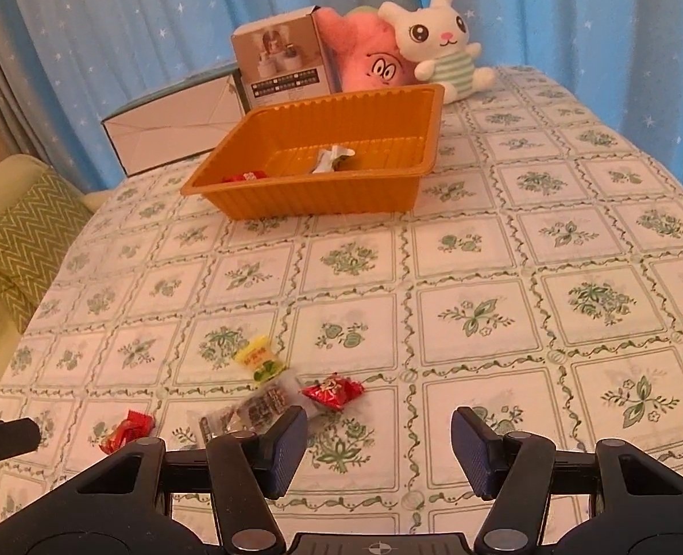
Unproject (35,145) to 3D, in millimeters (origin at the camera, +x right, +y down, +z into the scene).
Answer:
(-1161, -520, 1262)

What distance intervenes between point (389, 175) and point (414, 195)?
4.9 cm

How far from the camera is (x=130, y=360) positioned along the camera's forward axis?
36.6cm

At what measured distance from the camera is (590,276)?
0.30 meters

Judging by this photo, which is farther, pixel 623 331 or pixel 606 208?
pixel 606 208

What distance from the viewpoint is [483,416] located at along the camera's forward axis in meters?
0.25

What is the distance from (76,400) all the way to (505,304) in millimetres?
396

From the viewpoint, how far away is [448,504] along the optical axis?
0.690 feet

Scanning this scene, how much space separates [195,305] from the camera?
40.1cm

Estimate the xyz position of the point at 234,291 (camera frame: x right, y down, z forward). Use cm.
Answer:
(-10.2, 1.2, 40.2)

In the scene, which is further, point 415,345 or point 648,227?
point 648,227

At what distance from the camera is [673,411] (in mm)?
202

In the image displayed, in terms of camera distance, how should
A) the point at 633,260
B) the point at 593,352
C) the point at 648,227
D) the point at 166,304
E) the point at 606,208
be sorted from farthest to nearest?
the point at 166,304, the point at 606,208, the point at 648,227, the point at 633,260, the point at 593,352

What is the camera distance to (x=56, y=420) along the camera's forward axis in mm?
333

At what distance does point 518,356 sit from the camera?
0.887 ft

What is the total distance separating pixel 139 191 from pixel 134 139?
0.11 m

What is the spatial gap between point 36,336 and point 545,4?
1023 mm

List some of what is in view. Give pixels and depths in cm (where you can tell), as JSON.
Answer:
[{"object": "red wrapper", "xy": [244, 176]}, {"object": "orange tray", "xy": [322, 197], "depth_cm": 42.8}, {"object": "pale wrapper", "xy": [332, 157], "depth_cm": 49.1}]
